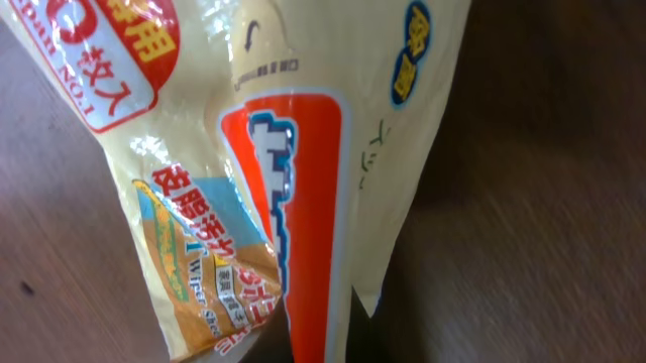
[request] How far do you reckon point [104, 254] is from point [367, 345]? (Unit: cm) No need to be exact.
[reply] 13 cm
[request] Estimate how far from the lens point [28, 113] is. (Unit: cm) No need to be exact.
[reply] 14 cm
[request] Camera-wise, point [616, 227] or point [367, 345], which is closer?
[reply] point [367, 345]
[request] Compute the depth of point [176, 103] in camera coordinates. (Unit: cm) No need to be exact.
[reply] 9 cm
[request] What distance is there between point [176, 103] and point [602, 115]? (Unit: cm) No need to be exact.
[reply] 12 cm
